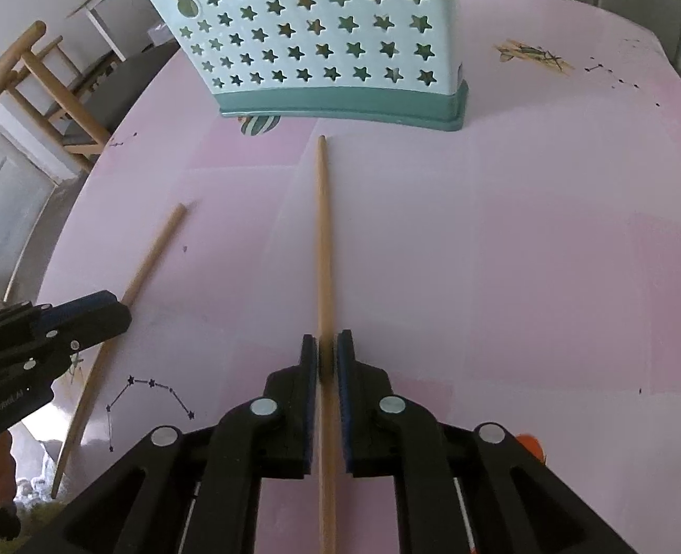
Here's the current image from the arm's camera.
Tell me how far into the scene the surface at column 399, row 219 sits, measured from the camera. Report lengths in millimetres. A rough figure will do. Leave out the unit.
149
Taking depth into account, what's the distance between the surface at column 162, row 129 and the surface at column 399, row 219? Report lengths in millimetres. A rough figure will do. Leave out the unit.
242
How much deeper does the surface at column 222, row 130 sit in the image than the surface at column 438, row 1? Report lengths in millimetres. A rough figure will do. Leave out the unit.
116
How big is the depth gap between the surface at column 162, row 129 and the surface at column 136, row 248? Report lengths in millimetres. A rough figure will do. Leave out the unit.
60
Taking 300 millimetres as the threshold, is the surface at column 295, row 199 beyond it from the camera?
No.
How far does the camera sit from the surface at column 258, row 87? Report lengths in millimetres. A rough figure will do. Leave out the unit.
189
